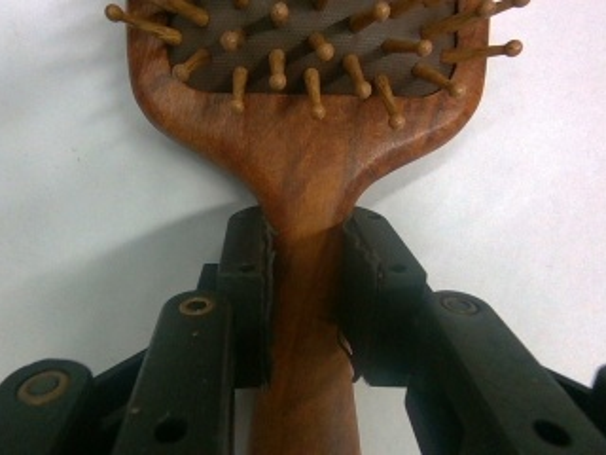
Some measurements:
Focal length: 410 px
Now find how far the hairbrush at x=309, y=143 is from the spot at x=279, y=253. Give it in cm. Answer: 2.3 centimeters
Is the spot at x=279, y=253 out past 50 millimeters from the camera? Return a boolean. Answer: true
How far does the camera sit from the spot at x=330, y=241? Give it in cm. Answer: 8.4 centimeters
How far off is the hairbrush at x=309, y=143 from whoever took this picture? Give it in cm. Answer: 8.1 centimeters
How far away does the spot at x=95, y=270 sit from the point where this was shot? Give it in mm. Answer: 101 millimeters
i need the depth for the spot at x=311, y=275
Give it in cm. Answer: 8.4 centimeters
